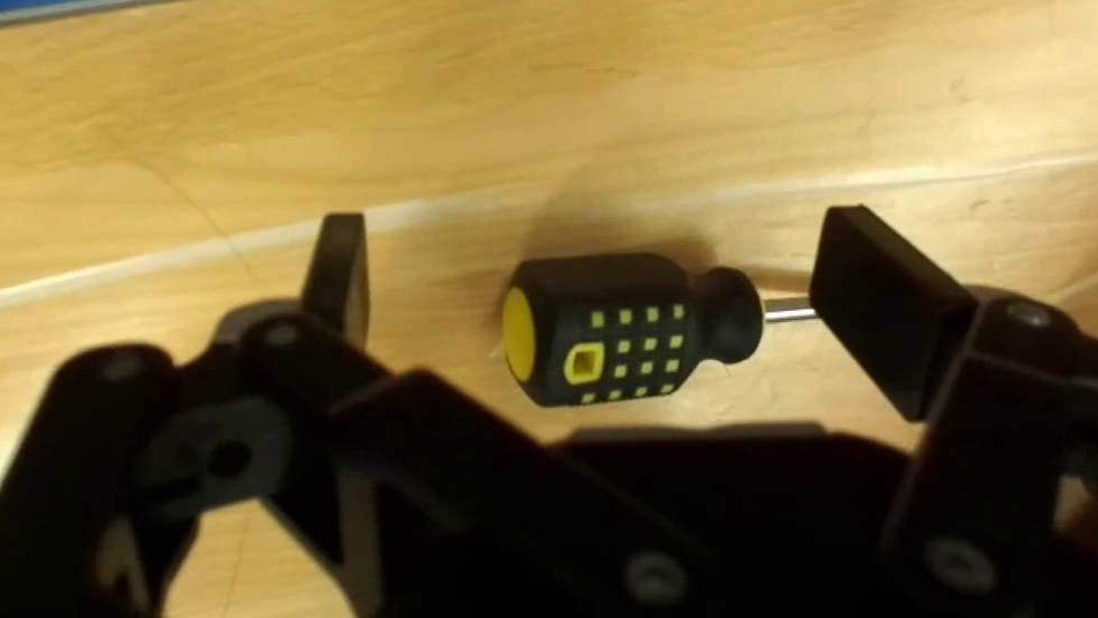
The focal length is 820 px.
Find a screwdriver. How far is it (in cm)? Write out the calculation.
Position in the image: (609, 329)
Edges: (654, 254), (664, 394)
Size in the image = √((664 - 654)² + (394 - 254)²) = 140 px
Actual size ≈ 3.8 cm
Depth = focal length · actual size / size in the image = 820 · 3.8 / 140 = 22.3 cm
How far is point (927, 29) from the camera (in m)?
0.222
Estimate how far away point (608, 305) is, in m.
0.207
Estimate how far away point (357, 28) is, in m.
0.212
